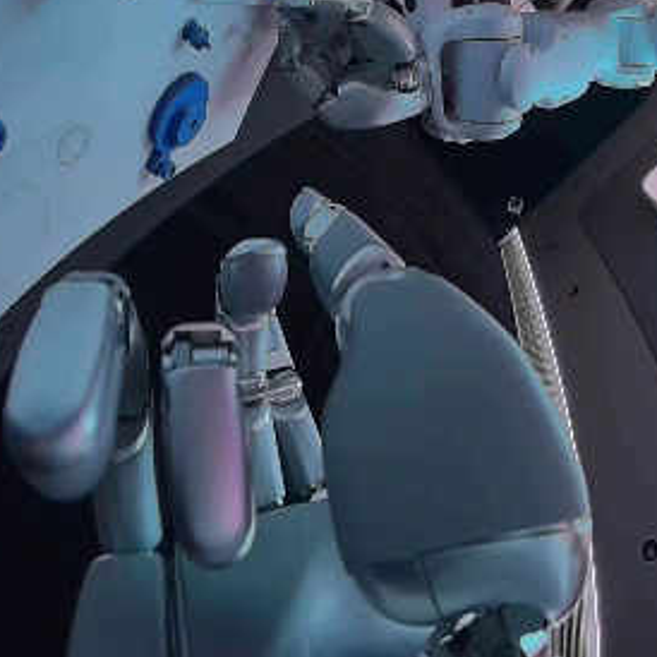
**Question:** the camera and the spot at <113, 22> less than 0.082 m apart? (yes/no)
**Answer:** No.

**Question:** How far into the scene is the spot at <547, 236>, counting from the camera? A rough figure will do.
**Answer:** 2.09 m.

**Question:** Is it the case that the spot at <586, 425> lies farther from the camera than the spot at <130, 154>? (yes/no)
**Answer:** Yes.

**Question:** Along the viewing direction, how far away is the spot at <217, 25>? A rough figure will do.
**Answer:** 0.20 m.

